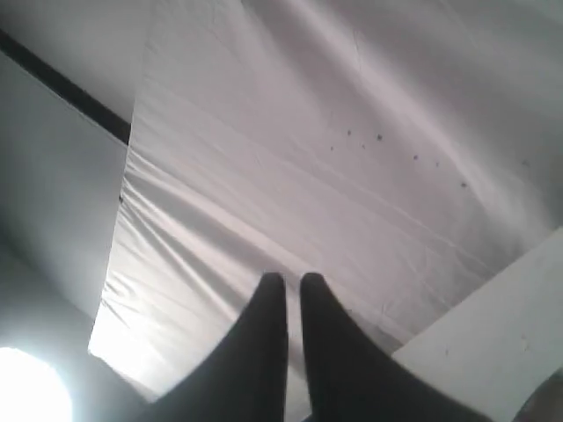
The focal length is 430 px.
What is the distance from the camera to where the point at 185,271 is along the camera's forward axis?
4.820ft

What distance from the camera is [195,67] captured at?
44.55 inches

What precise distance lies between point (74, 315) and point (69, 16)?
2006 mm

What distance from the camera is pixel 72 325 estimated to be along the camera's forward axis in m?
2.81

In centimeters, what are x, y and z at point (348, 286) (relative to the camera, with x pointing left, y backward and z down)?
(-16.9, -107.4, 23.2)

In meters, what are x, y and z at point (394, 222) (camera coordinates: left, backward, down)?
(-0.243, -0.925, 0.065)

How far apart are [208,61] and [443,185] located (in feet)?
2.10

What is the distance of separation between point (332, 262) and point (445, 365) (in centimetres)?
41.7

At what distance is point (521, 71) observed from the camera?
68.7cm

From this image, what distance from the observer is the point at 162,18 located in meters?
1.15

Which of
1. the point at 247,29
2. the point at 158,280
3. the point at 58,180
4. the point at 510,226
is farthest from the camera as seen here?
the point at 58,180

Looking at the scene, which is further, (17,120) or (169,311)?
(17,120)

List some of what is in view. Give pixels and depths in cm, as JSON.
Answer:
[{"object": "white cloth backdrop", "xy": [351, 175], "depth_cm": 95.0}]

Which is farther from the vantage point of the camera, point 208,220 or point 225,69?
point 208,220

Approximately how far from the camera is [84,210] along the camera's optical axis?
2.07 meters

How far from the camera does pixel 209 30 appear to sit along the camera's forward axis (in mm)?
1058

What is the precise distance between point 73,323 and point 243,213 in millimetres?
2162

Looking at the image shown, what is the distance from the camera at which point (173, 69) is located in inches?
46.81
